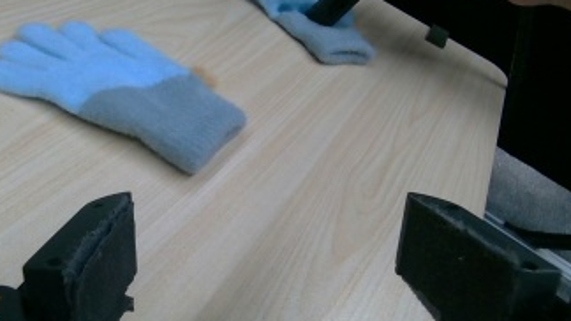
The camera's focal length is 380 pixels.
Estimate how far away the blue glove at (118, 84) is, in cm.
21.4
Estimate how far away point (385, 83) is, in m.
0.312
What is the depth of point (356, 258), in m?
0.192
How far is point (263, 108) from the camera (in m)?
0.246
